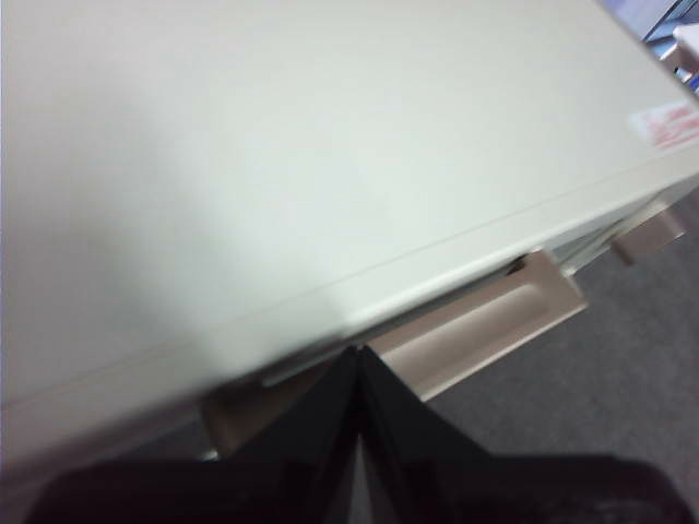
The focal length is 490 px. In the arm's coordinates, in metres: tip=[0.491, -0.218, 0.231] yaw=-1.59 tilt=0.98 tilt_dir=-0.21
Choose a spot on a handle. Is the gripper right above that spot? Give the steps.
Handle: pixel (481, 329)
Spot straight below the gripper: (353, 392)
Offset right in the image ~ 0.047 m
Offset up in the image ~ 0.030 m
Image right, in the arm's axes = (cos(yaw), sin(yaw)) = (cos(-1.59), sin(-1.59)) = (-0.019, -1.000)
Image up, in the arm's axes = (-sin(yaw), cos(yaw)) = (1.000, -0.019)
Move = offset right * image right + offset up * image up = 0.047 * (-0.019, -1.000) + 0.030 * (1.000, -0.019) = (0.029, -0.048) m
Target = tip + move = (0.491, -0.218) + (0.029, -0.048) = (0.520, -0.266) m
Distance to move = sqrt(0.029**2 + (-0.048)**2) = 0.056 m
Lined up (within 0.02 m)? 0.056 >= 0.02, so no
